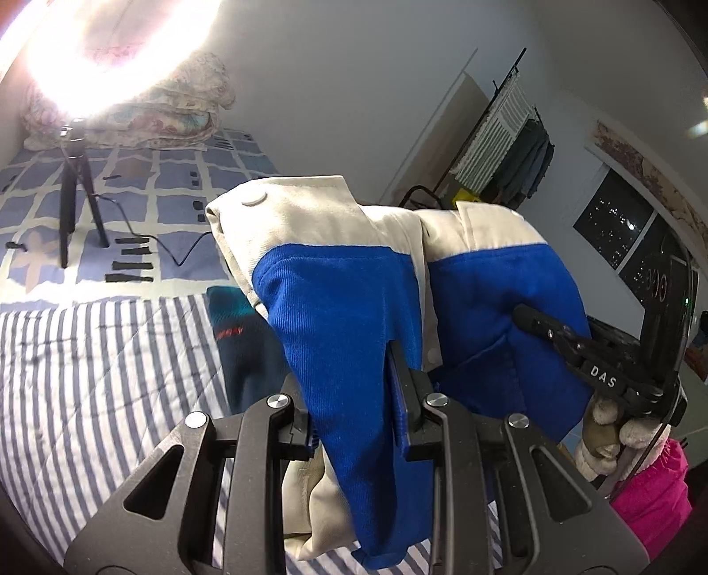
* **depth of the blue patchwork sheet located at (146,176) (millimeters):** 464
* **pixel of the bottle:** Bottle not found
* **round cream button (x, y):** (254,200)
* **distance from the point at (183,182) to the point at (452,92) (millimeters):** 1921
